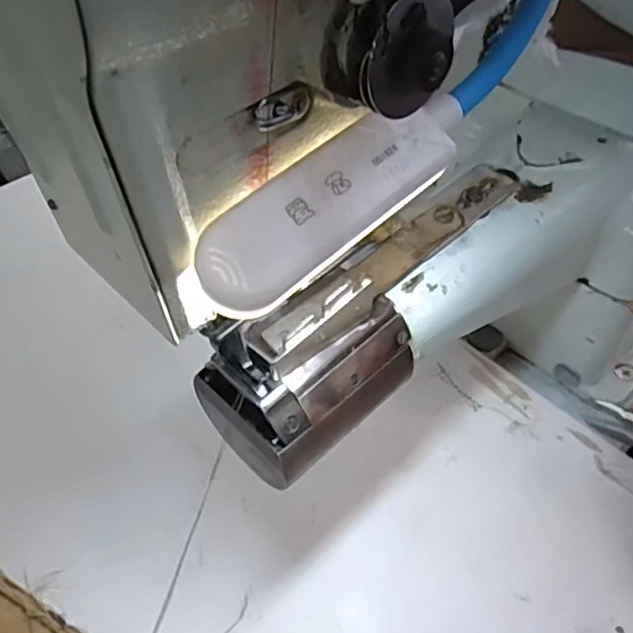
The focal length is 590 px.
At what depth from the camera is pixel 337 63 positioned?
0.135m

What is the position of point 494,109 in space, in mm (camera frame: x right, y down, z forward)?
(118, -138, 394)

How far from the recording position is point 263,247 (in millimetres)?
137

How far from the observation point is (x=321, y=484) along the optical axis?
14.91 inches

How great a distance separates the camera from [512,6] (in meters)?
0.167

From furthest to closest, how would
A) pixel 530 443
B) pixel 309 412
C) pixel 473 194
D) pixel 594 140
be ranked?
pixel 530 443 → pixel 594 140 → pixel 473 194 → pixel 309 412

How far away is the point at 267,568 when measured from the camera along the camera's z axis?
348mm

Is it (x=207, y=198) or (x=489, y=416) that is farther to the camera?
(x=489, y=416)

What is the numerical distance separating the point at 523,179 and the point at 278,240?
0.751 ft

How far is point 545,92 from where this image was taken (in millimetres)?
359

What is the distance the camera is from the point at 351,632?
0.329m

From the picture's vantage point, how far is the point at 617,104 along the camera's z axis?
0.332m

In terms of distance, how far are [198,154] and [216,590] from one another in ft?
0.934

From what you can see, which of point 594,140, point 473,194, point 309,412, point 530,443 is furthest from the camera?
point 530,443

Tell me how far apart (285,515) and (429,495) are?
0.091 m

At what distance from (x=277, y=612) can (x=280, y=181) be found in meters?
0.277

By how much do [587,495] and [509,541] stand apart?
0.198ft

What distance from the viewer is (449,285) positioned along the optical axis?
0.925ft

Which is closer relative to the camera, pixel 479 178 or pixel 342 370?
pixel 342 370

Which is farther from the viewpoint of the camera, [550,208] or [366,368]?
[550,208]

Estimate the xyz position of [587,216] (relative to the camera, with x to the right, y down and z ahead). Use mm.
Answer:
(151, -56, 331)

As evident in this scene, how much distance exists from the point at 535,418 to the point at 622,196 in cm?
15.7

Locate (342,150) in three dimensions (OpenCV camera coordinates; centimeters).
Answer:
(0.7, -4.2, 14.9)
